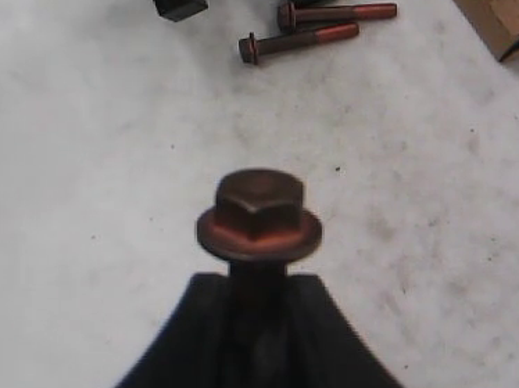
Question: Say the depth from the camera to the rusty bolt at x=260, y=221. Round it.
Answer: ~10 centimetres.

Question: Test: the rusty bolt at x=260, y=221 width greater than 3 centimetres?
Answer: No.

